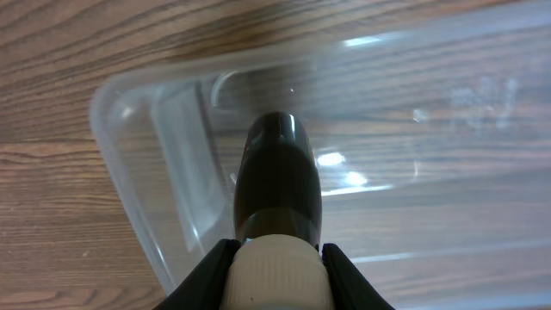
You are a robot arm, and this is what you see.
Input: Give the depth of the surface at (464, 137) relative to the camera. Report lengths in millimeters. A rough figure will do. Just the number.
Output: 202
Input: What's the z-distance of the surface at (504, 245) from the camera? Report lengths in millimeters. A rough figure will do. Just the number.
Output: 245
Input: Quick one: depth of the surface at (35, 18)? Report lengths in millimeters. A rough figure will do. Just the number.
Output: 175
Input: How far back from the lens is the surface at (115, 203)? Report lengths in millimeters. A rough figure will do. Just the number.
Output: 235
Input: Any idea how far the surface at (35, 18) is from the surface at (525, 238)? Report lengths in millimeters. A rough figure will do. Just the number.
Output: 407
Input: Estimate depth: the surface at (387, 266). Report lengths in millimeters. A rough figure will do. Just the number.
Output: 258
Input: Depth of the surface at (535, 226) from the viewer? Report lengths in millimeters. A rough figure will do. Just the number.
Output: 235
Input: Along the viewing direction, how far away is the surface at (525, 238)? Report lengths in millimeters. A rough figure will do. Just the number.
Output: 241
